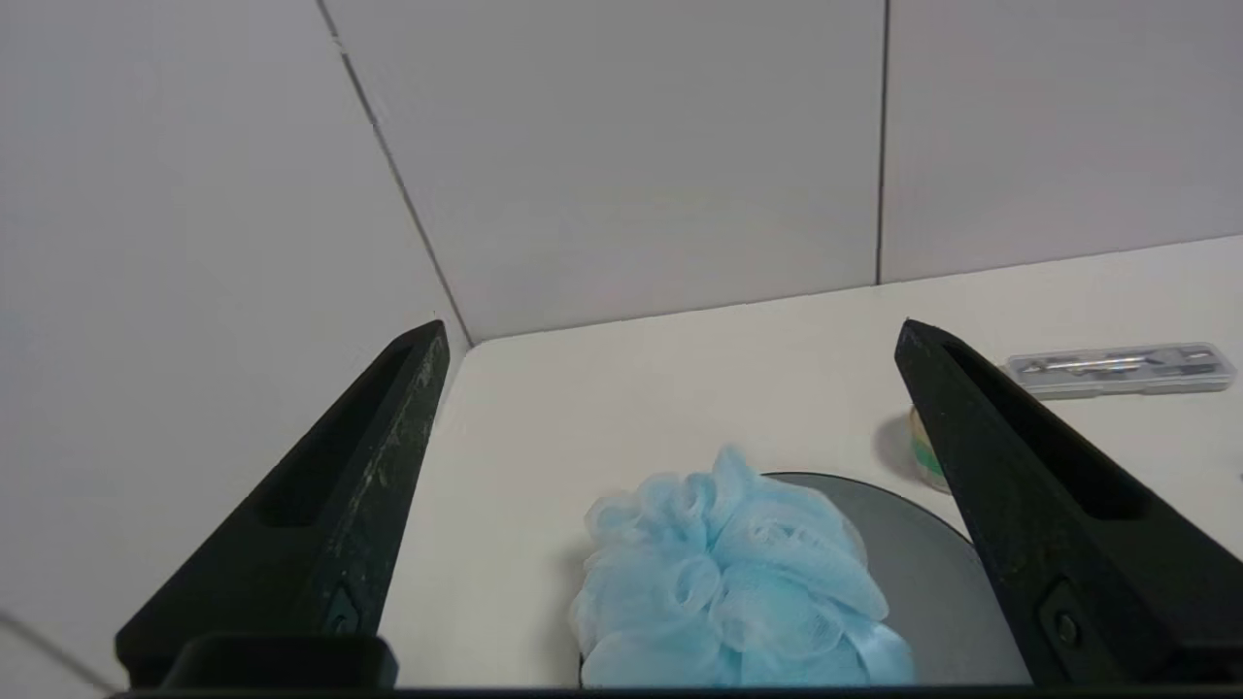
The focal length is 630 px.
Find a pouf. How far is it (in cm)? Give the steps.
Pixel: (727, 583)
Endpoints: (583, 568), (869, 565)
Size in pixels = sqrt((869 - 583)**2 + (568 - 565)**2) = 286 px
Actual size ~ 12.5 cm
Distance from the camera = focal length * actual size / size in pixels = 630 * 12.5 / 286 = 27.5 cm
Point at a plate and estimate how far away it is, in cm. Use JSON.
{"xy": [923, 573], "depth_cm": 33.8}
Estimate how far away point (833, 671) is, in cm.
25.1
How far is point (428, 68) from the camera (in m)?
0.488
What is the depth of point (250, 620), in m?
0.063
